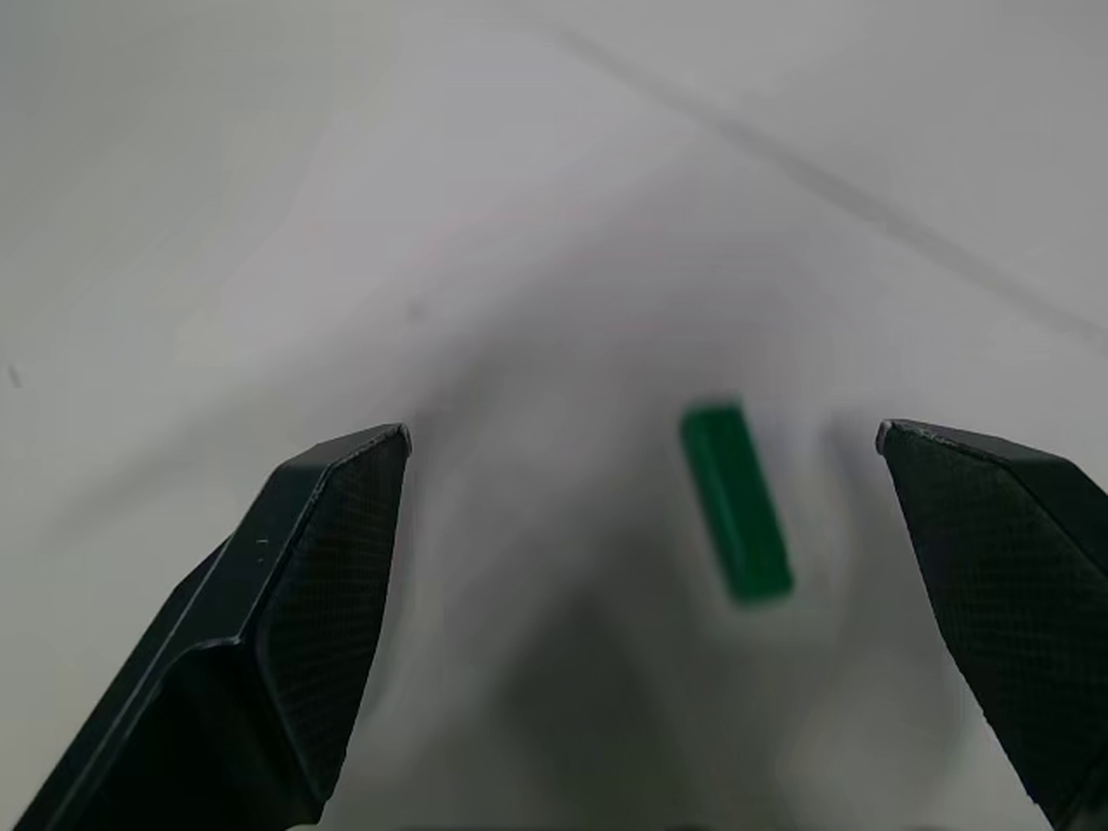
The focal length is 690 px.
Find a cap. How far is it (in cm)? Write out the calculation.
Position in the image: (734, 501)
Edge pixels: (704, 404), (767, 602)
Size in the image = √((767 − 704)² + (602 − 404)²) = 208 px
True size ≈ 3.5 cm
Depth = focal length × true size / size in the image = 690 × 3.5 / 208 = 11.6 cm
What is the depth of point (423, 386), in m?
0.12
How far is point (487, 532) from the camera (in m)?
0.11
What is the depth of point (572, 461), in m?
0.12
